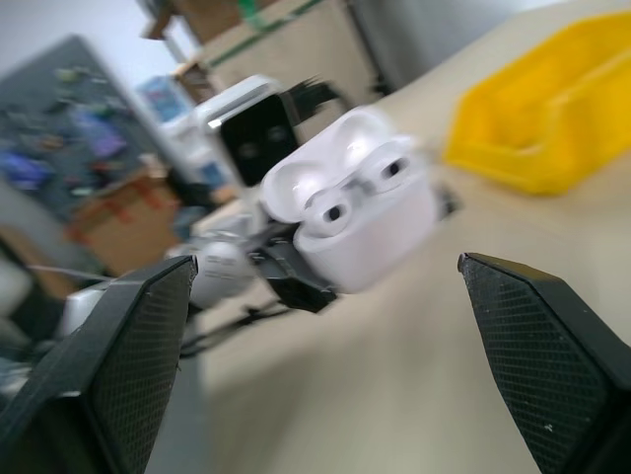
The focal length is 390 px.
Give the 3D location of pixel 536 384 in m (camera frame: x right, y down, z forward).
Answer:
(0.042, 0.027, 0.070)

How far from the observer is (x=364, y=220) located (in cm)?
12.8

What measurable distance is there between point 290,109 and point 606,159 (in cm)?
24.9

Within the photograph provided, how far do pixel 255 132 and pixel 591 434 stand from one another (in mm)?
185

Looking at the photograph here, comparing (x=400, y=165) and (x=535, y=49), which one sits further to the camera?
(x=535, y=49)

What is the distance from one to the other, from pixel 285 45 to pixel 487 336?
0.945m

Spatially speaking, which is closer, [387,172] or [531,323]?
[531,323]

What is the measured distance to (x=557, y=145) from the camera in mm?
272

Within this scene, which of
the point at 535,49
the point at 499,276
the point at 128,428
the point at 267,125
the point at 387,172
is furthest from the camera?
the point at 535,49

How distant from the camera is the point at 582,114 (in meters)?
0.268

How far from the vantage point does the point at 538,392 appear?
7.0 cm

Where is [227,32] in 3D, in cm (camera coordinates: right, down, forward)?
(-18.6, -46.5, 87.9)

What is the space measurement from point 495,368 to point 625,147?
302mm

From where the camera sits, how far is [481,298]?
3.68 inches

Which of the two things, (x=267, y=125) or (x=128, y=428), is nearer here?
(x=128, y=428)

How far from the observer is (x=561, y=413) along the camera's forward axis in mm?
64

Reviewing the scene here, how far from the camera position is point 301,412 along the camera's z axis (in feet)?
0.833

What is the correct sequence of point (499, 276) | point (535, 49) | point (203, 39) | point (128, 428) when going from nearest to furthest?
point (128, 428)
point (499, 276)
point (535, 49)
point (203, 39)

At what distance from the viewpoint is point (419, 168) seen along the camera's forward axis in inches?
5.19

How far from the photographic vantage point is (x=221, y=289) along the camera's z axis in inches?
11.80

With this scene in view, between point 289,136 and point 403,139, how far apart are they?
9.6 centimetres

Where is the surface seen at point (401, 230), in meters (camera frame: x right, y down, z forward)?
(0.032, -0.002, 0.133)

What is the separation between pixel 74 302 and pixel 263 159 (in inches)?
8.14
